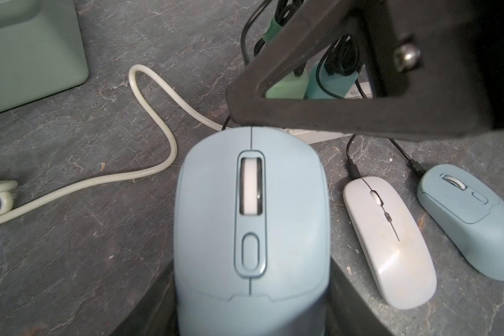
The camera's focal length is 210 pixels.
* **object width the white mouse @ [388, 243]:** 2.2 inches.
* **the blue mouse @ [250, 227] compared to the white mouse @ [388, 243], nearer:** The blue mouse.
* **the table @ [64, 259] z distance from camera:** 7.4 inches.
